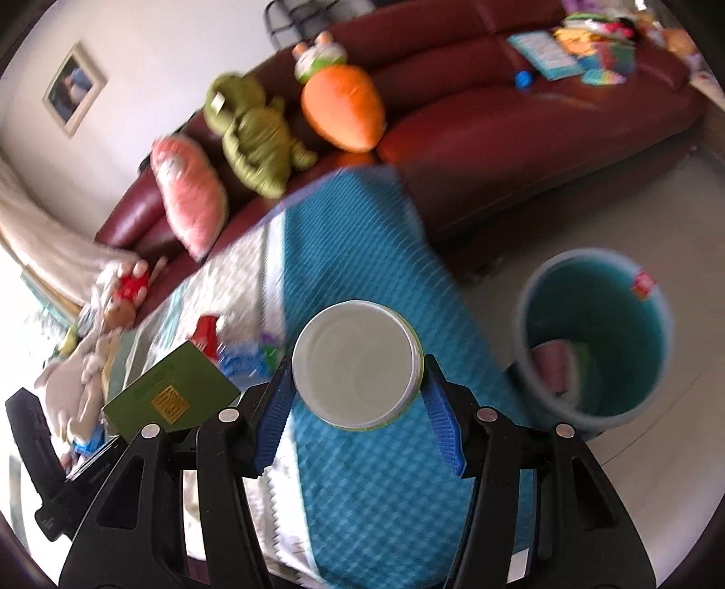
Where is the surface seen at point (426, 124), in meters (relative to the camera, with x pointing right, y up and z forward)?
(0.203, 0.499, 0.703)

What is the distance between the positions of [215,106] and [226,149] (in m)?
0.17

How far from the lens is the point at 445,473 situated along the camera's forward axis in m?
0.19

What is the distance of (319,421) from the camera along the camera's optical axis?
265mm

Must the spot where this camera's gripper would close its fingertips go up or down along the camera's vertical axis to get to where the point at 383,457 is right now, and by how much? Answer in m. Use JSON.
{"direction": "down", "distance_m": 0.111}

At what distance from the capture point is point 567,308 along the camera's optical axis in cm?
35.7

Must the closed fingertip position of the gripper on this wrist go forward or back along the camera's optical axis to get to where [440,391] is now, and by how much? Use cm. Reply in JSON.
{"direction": "back", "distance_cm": 4.1}

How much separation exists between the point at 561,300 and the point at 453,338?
237 millimetres

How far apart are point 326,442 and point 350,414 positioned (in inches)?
7.21

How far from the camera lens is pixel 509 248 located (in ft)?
2.21

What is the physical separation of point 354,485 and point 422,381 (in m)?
0.18

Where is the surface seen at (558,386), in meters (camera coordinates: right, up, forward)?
(0.331, -0.155, 0.352)

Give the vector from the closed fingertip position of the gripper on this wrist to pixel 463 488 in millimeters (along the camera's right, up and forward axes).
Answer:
(84, -121, 43)

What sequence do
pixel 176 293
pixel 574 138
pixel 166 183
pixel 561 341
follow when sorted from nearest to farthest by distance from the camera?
pixel 561 341 < pixel 574 138 < pixel 176 293 < pixel 166 183

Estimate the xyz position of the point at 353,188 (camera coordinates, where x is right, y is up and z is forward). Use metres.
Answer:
(-0.008, 0.200, 0.511)

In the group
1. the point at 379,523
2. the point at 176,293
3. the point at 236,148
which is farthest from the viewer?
the point at 236,148

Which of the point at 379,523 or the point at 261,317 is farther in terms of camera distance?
the point at 261,317

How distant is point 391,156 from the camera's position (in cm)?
68.6

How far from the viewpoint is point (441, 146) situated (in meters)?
0.59

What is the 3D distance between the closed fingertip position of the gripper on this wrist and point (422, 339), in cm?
15.5

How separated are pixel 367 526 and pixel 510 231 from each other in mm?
692

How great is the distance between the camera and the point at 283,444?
0.27m

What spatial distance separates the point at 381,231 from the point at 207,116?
0.84 m

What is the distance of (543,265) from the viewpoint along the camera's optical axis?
0.999ft

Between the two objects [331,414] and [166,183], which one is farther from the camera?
[166,183]

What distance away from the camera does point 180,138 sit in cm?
84.8
